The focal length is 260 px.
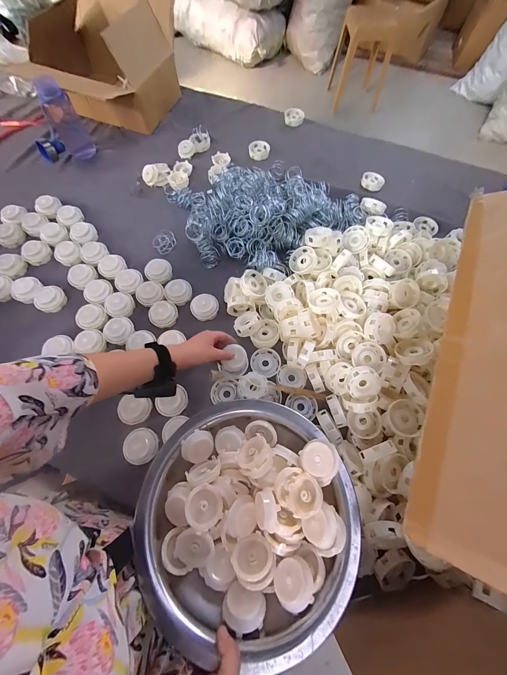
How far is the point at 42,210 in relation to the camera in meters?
0.648

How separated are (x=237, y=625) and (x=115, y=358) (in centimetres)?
36.0

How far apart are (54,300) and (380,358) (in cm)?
68.1

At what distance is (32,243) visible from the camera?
616mm

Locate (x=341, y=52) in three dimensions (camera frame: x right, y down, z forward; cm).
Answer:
(59.6, -193.6, 178.7)

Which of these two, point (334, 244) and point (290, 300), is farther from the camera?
point (334, 244)

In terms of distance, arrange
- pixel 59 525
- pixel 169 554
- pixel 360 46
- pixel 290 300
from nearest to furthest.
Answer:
1. pixel 59 525
2. pixel 169 554
3. pixel 290 300
4. pixel 360 46

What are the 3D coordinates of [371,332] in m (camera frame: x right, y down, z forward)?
(0.220, -0.008, 0.492)

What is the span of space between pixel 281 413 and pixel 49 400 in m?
0.306

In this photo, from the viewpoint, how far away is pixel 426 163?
3.014 feet

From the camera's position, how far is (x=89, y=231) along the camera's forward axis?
62.8cm

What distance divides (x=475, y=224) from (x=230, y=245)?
44.6 cm

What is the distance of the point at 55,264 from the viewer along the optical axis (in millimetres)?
616

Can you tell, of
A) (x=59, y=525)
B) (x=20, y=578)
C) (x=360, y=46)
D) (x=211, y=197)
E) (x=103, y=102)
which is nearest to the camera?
(x=20, y=578)

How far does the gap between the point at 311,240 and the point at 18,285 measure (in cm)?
65.5

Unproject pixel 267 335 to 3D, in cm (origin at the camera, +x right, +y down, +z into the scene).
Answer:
(3.0, -0.4, 54.9)

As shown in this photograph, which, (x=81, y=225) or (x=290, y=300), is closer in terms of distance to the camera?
(x=290, y=300)

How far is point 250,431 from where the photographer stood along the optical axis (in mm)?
433

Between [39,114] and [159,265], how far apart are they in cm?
66.5

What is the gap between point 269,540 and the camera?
0.355 metres

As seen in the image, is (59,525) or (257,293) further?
(257,293)

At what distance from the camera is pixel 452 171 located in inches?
35.55

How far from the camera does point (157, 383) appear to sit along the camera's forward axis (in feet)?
1.409
